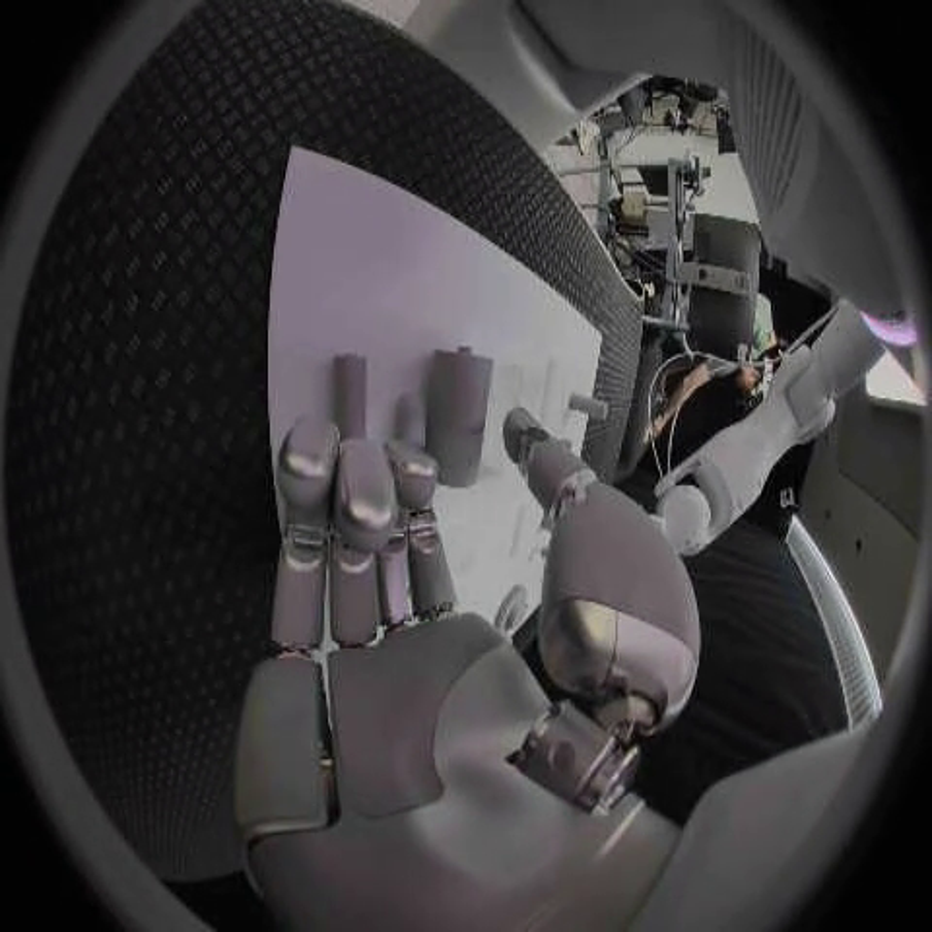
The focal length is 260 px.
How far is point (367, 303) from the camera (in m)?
0.112
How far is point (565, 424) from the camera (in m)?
0.297
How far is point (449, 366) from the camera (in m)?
0.130
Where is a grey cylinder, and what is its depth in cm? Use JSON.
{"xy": [457, 389], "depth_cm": 13.2}
